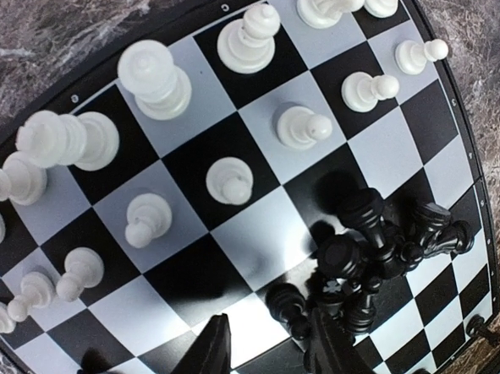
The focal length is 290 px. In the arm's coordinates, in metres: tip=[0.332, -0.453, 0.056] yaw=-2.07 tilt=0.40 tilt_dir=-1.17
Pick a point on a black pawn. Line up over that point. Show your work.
Black pawn: pixel (476, 327)
Spot straight below the gripper: (258, 300)
Error right in the image ≈ 0.158 m
Error up in the image ≈ -0.068 m
Image right, in the arm's axes = (cos(yaw), sin(yaw)) = (cos(-2.07), sin(-2.07)) = (-0.479, -0.878)
Image up, in the arm's axes = (-sin(yaw), cos(yaw)) = (0.878, -0.479)
Move = error right × image right + error up × image up = 0.158 × (-0.479, -0.878) + (-0.068) × (0.878, -0.479) = (-0.135, -0.106) m
Target = tip + move = (0.332, -0.453) + (-0.135, -0.106) = (0.197, -0.559) m
Length of the move = √((-0.135)² + (-0.106)²) = 0.172 m
Lined up to begin with (within 0.02 m)? 0.172 ≥ 0.02, so no
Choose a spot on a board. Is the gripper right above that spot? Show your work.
Board: pixel (221, 256)
Spot straight below the gripper: (258, 300)
Error right in the image ≈ -0.013 m
Error up in the image ≈ 0.021 m
Image right, in the arm's axes = (cos(yaw), sin(yaw)) = (cos(-2.07), sin(-2.07)) = (-0.479, -0.878)
Image up, in the arm's axes = (-sin(yaw), cos(yaw)) = (0.878, -0.479)
Move = error right × image right + error up × image up = -0.013 × (-0.479, -0.878) + 0.021 × (0.878, -0.479) = (0.025, 0.001) m
Target = tip + move = (0.332, -0.453) + (0.025, 0.001) = (0.357, -0.452) m
Length of the move = √(0.025² + 0.001²) = 0.025 m
Lined up (within 0.02 m)? 0.025 ≥ 0.02, so no
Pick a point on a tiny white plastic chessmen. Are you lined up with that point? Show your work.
Tiny white plastic chessmen: pixel (149, 214)
Spot straight below the gripper: (258, 300)
Error right in the image ≈ -0.036 m
Error up in the image ≈ 0.042 m
Image right, in the arm's axes = (cos(yaw), sin(yaw)) = (cos(-2.07), sin(-2.07)) = (-0.479, -0.878)
Image up, in the arm's axes = (-sin(yaw), cos(yaw)) = (0.878, -0.479)
Move = error right × image right + error up × image up = -0.036 × (-0.479, -0.878) + 0.042 × (0.878, -0.479) = (0.054, 0.011) m
Target = tip + move = (0.332, -0.453) + (0.054, 0.011) = (0.386, -0.442) m
Length of the move = √(0.054² + 0.011²) = 0.055 m
Lined up (within 0.02 m)? 0.055 ≥ 0.02, so no
